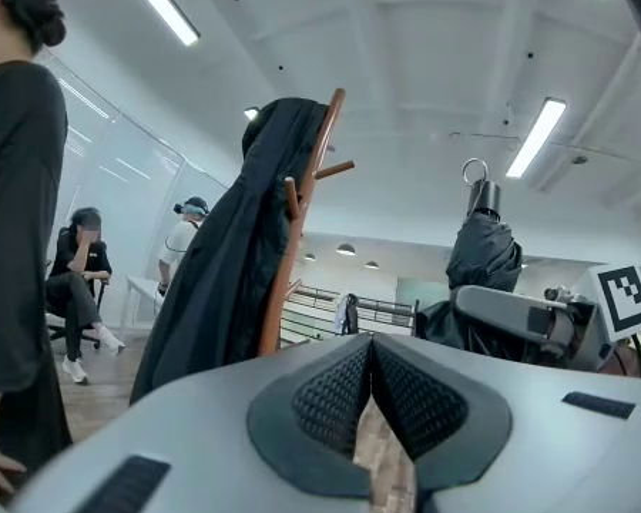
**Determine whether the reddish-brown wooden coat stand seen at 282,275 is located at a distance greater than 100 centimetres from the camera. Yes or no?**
No.

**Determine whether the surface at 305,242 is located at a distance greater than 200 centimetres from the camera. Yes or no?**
Yes.

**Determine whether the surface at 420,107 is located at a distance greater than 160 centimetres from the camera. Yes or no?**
Yes.

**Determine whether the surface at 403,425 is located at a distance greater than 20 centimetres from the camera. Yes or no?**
No.

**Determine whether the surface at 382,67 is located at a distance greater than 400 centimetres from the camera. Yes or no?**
No.

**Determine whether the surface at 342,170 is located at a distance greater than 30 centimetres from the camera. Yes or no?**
Yes.

